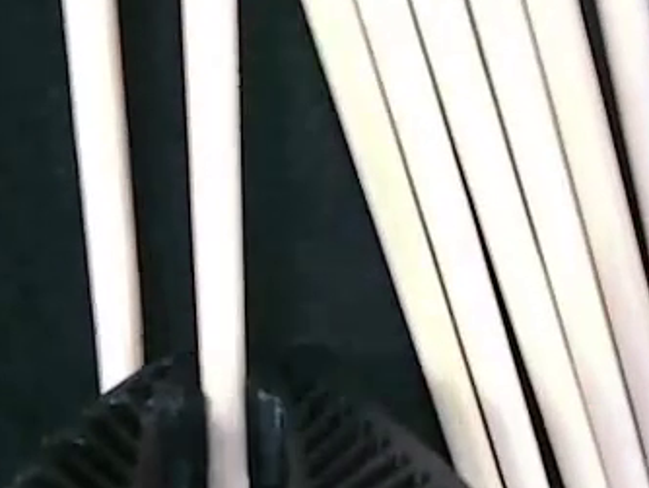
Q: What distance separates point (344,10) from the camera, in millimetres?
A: About 105 mm.
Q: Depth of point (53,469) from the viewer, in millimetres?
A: About 98 mm.
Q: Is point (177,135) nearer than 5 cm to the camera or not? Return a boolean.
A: False
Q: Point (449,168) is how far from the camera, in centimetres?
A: About 11.3 cm.
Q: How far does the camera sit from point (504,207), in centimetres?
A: About 11.5 cm.
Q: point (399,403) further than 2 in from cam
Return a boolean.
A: True
